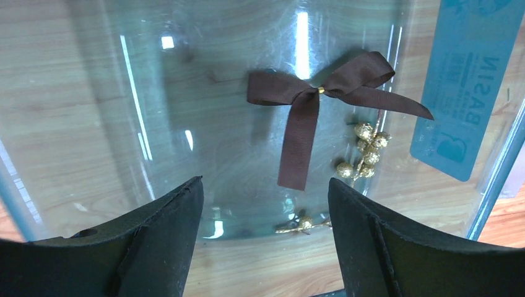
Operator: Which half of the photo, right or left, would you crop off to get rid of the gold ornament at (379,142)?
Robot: right
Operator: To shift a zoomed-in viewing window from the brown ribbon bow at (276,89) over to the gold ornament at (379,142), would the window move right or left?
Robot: right
